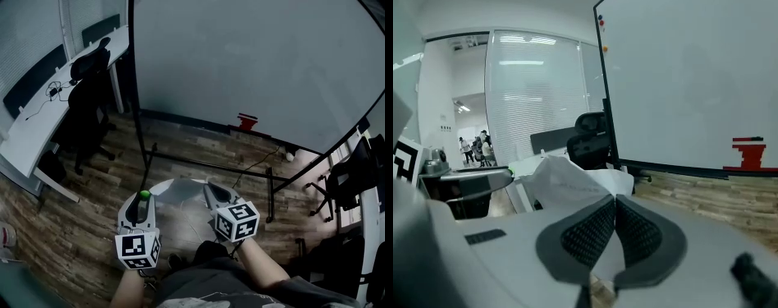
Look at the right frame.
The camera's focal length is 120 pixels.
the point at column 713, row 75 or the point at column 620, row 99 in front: the point at column 713, row 75
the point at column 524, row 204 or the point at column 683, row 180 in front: the point at column 524, row 204
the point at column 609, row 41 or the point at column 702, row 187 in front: the point at column 609, row 41
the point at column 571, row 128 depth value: 171.2 centimeters
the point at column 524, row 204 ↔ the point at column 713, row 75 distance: 133.3 centimeters
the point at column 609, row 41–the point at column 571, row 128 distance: 132.0 centimeters
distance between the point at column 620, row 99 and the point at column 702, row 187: 166.5 centimeters
